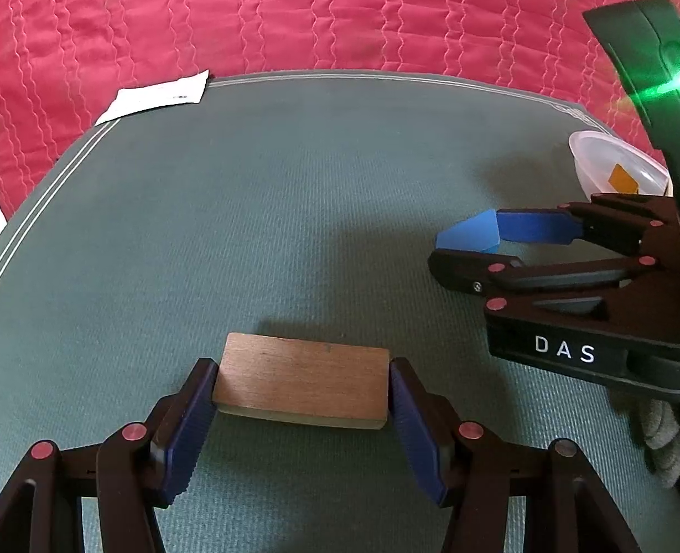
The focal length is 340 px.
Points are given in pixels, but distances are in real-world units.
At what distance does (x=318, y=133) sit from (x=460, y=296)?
0.19m

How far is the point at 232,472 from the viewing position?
104 mm

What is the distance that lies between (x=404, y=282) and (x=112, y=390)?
0.15m

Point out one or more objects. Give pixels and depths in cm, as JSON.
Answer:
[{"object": "white paper", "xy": [157, 96], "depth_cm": 34.9}, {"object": "flat brown wooden block", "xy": [301, 381], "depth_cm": 10.9}]

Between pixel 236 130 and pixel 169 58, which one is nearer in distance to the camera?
pixel 236 130

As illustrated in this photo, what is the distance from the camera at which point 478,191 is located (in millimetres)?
226

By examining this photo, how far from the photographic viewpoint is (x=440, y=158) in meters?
0.26

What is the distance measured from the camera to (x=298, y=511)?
0.10m

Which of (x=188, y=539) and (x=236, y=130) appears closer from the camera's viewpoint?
(x=188, y=539)

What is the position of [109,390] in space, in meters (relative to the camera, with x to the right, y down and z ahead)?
(-0.099, 0.051, 0.118)

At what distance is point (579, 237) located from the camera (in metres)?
0.15

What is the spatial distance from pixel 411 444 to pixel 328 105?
12.82 inches

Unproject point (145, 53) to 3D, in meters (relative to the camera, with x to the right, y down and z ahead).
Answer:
(-0.272, -0.325, 0.354)

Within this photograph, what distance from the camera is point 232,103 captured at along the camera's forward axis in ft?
1.08

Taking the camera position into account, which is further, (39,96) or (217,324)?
(39,96)

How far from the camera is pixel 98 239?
18.1 centimetres

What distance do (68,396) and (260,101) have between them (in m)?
0.33

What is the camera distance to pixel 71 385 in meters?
0.12
